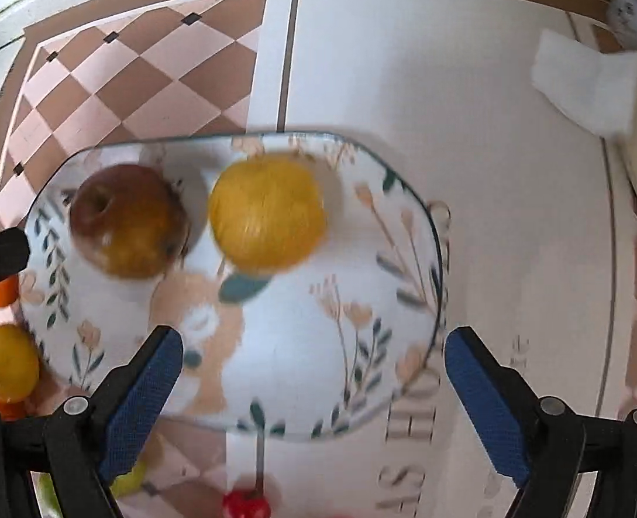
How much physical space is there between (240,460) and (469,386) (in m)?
0.167

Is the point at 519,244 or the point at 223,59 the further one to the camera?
the point at 223,59

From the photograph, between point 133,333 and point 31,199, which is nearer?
point 133,333

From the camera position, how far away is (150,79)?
0.222 metres

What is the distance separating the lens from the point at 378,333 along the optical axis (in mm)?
183

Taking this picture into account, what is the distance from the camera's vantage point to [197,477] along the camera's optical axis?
0.661ft

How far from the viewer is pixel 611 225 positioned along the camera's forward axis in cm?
18.1

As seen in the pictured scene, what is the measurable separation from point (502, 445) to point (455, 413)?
129 mm

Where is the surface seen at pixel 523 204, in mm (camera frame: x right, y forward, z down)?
(122, 189, -30)

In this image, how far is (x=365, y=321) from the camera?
0.187m

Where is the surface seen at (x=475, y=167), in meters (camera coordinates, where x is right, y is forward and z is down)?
(0.093, 0.194, -0.052)

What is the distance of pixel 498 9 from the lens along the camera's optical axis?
196 mm

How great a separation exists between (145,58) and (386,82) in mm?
183

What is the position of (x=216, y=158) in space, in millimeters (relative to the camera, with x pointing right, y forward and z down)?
(-56, 189, -55)

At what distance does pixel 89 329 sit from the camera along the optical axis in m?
0.206

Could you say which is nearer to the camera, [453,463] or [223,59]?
[453,463]

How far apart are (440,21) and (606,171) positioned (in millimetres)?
156

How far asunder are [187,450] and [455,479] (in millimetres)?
171

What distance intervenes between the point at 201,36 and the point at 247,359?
0.225 m

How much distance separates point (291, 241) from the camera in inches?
6.05

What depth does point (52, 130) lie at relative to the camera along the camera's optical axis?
23.1cm
